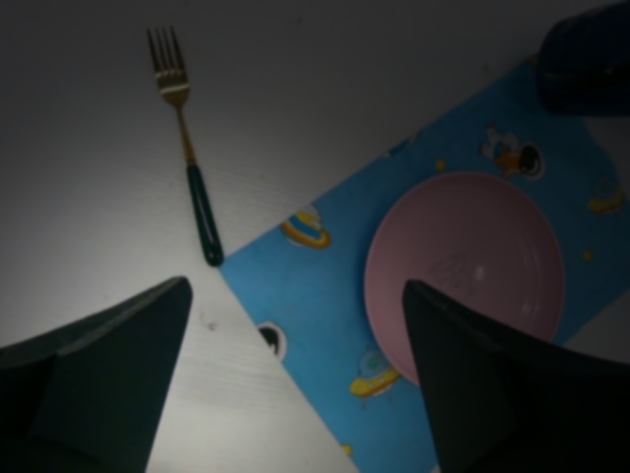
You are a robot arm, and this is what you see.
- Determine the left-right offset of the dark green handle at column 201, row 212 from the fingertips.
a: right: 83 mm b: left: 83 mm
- b
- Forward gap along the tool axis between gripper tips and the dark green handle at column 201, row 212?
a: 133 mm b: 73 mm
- a
